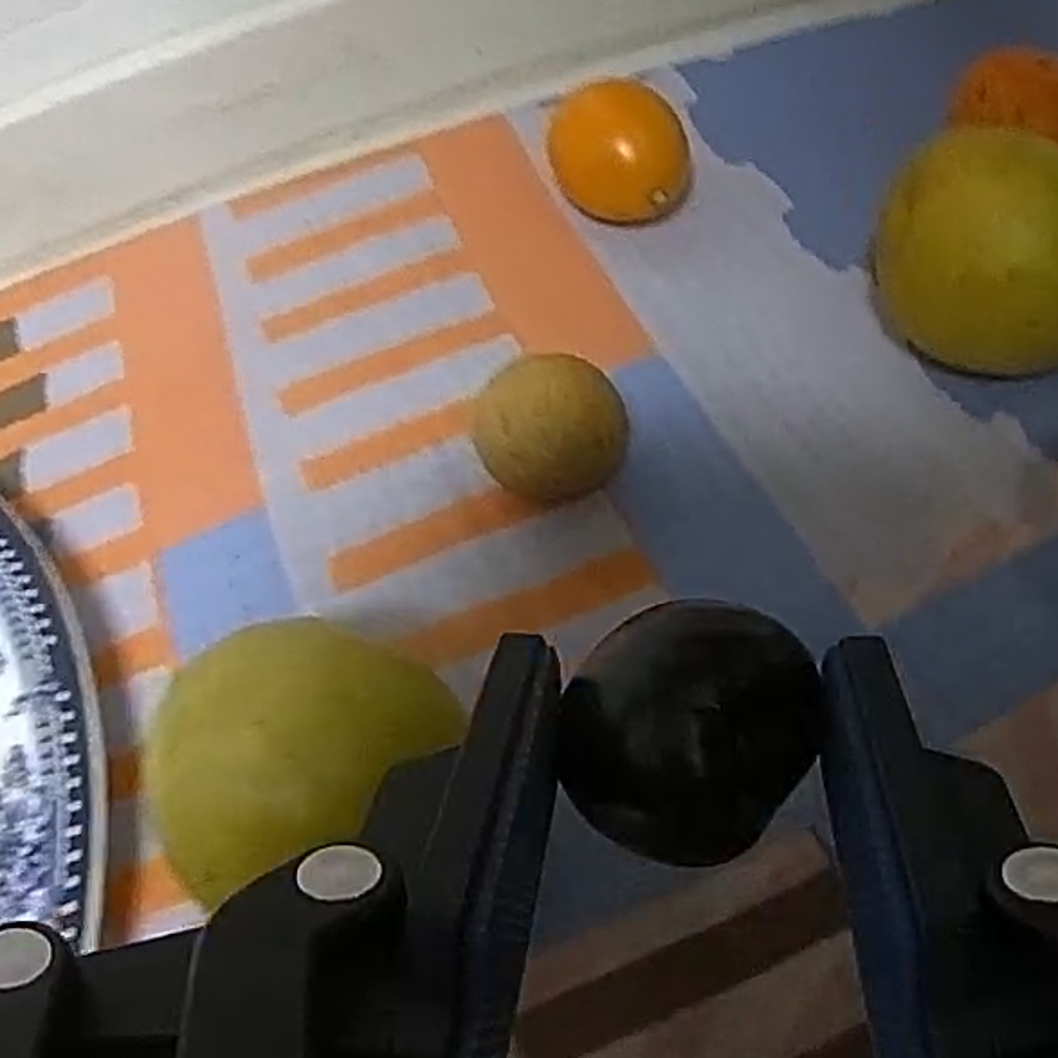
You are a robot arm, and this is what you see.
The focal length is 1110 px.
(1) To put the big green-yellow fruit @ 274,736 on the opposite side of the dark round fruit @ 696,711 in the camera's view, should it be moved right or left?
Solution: Right.
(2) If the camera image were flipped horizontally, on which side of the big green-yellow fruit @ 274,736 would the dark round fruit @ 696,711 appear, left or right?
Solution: Left.
